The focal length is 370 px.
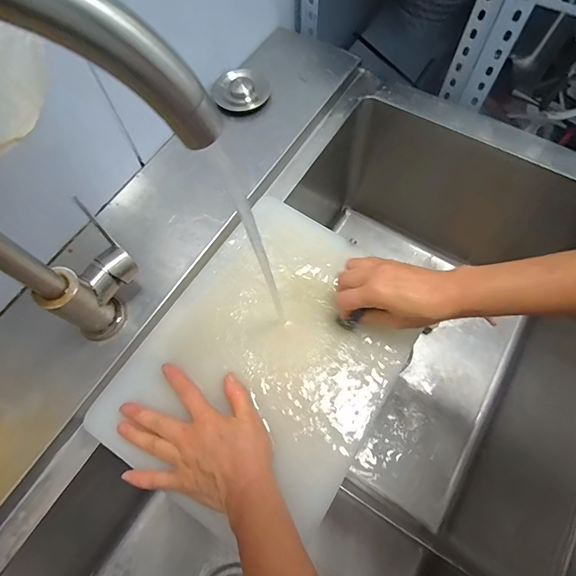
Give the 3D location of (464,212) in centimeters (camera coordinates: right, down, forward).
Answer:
(33.2, -14.2, 69.8)

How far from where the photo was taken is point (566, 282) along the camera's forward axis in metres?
0.315

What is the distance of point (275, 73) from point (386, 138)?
0.725 ft

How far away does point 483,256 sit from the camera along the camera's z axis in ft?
2.481

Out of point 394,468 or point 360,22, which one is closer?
point 394,468

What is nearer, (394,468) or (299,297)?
(299,297)

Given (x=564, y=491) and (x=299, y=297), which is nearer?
(x=299, y=297)

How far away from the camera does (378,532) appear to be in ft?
1.991

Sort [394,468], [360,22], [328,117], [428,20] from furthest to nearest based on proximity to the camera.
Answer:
[360,22] > [428,20] > [394,468] > [328,117]

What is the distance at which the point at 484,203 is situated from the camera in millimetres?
654

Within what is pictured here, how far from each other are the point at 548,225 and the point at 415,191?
0.228 metres

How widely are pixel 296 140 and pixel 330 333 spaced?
0.975ft

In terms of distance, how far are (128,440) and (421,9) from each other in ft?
3.180

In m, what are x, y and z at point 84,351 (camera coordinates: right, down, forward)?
(-0.271, 0.084, 0.496)

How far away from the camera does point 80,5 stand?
0.401ft

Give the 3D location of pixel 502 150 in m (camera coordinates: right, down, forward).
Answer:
(0.313, -0.200, 0.544)

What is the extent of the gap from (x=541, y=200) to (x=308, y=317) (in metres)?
0.428

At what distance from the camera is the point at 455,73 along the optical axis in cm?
58.4

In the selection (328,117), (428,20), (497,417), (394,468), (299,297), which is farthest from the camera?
(428,20)

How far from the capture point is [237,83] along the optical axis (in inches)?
21.51

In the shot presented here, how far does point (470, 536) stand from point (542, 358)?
1.139ft

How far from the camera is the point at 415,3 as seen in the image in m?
0.793

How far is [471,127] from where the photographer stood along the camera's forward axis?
55.7 centimetres
